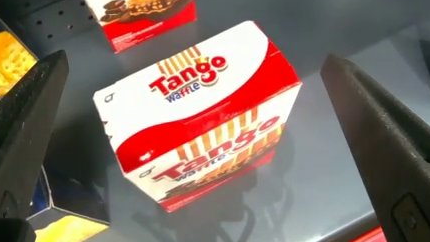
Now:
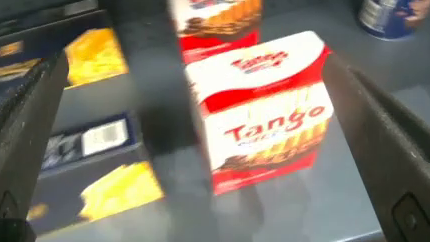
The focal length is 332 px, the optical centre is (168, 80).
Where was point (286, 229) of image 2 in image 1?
[251, 240]
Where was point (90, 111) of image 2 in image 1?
hidden
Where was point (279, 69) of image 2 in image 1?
[214, 87]
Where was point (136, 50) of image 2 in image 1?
[55, 44]
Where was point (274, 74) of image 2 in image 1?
[207, 96]
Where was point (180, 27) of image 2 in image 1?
[97, 15]
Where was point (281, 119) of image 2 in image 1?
[226, 144]
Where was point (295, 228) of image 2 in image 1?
[261, 237]
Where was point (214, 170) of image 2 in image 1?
[159, 200]
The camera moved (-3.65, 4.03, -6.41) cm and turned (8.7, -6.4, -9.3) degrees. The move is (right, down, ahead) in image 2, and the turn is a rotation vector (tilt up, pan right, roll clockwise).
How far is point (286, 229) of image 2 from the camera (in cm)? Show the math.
Match in image 1: (251, 240)
Lens distortion: small
With the camera's turn undone = (251, 240) rotated by (-8.7, 6.4, 9.3) degrees = (266, 331)
Disparity in y = 331 - 229 = 102 px
Pixels from centre = 331 - 80 = 251 px
Depth = (focal length * move down - pixels from centre * move ahead) / disparity = (332 * 4.03 - 251 * (-6.41)) / 102 = (1337.96 - (-1608.91)) / 102 = 2946.87 / 102 = 28.9 cm
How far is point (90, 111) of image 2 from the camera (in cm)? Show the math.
Match in image 1: hidden, so can't triangulate
Estimated depth: about 40.4 cm
